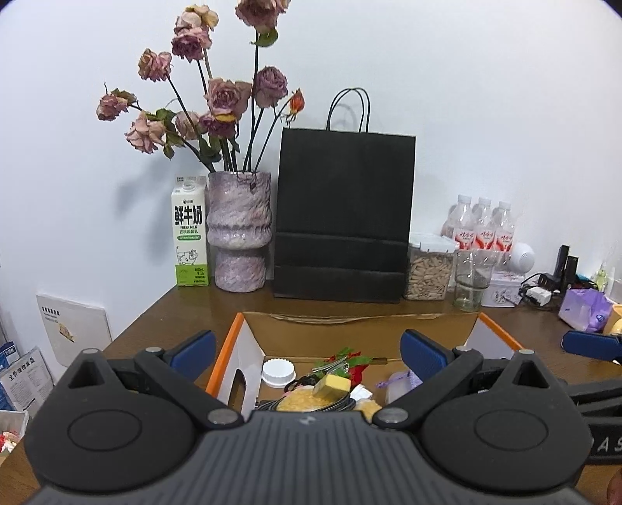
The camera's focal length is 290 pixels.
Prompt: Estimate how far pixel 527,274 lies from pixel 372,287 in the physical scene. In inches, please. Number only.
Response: 19.5

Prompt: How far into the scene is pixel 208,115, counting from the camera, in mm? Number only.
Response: 393

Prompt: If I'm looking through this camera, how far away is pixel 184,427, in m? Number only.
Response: 0.051

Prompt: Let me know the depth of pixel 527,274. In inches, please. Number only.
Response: 25.2

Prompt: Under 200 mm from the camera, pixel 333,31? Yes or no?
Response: no

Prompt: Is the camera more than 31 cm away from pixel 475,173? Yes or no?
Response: yes

